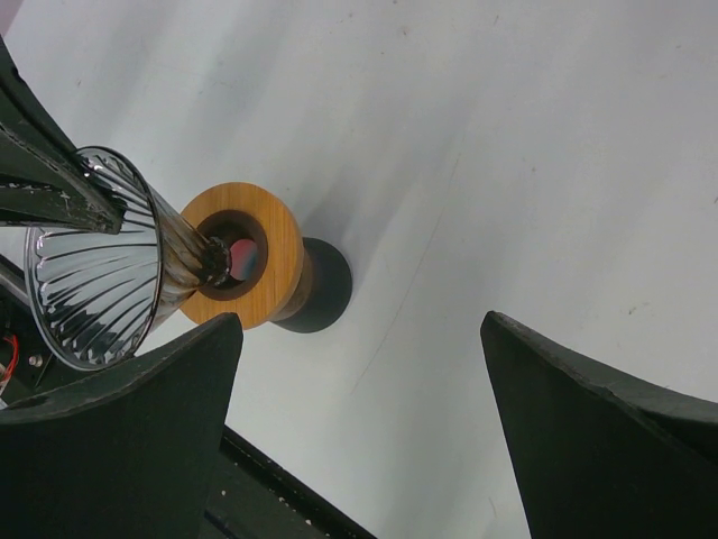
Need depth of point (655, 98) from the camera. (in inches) Looks like 14.1in.
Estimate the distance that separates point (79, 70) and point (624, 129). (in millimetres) Around 627mm, point to point.
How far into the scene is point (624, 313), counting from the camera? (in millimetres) Its depth is about 343mm.
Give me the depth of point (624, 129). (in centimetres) The camera is 36.1cm from point (624, 129).
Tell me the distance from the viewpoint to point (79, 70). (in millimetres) Estimated at 554mm.
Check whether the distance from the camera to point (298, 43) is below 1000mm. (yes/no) Yes
